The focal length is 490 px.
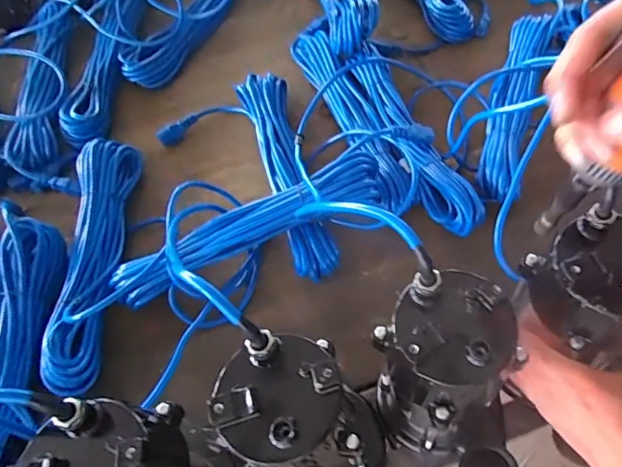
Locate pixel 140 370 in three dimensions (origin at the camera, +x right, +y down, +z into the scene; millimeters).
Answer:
(-194, 158, 580)

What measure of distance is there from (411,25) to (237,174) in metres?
0.427

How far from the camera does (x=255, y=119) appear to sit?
2.415ft

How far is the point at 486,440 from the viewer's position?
1.544ft

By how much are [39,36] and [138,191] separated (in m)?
0.381

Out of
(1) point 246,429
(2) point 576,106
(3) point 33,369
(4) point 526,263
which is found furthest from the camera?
(3) point 33,369

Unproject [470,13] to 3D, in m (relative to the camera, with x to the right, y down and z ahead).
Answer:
(0.261, -0.361, 0.789)

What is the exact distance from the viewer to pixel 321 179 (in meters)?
0.574

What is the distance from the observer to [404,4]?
2.895 ft

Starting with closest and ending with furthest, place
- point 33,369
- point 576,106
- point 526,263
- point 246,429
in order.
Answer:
point 576,106
point 246,429
point 526,263
point 33,369

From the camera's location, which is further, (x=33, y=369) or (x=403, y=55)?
(x=403, y=55)

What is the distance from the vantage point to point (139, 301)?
1.965 ft

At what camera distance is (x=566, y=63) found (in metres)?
0.230

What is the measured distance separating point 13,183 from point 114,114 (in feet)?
0.571

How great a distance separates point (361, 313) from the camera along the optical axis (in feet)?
1.957

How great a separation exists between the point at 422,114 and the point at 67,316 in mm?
552

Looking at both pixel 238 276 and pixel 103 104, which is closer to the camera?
pixel 238 276

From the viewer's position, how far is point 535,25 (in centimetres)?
74.2

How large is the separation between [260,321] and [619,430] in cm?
40.1

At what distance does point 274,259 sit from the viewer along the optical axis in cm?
64.7

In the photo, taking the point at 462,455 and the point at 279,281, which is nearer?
the point at 462,455

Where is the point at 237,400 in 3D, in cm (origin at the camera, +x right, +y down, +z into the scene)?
(-4.6, 10.6, 31.6)

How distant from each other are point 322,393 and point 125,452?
12.5 cm
